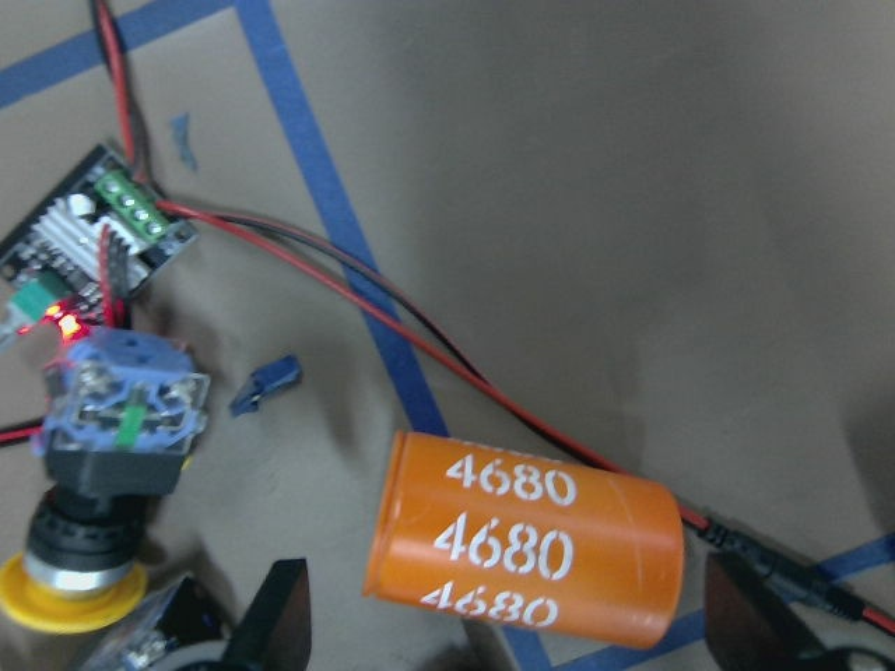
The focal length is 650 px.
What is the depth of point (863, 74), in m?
0.193
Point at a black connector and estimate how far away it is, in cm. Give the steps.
Pixel: (790, 579)
Endpoints: (699, 533), (862, 614)
Size in pixels = sqrt((862 - 699)**2 + (614 - 533)**2) = 182 px
True size ~ 6.0 cm
Distance = focal length * true size / size in pixels = 650 * 6.0 / 182 = 21.4 cm
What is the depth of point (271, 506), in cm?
20.8
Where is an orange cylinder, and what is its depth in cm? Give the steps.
Pixel: (492, 534)
Endpoints: (380, 512), (681, 573)
Size in pixels = sqrt((681 - 380)**2 + (573 - 512)**2) = 307 px
True size ~ 7.9 cm
Distance = focal length * true size / size in pixels = 650 * 7.9 / 307 = 16.7 cm
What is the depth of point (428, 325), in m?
0.200
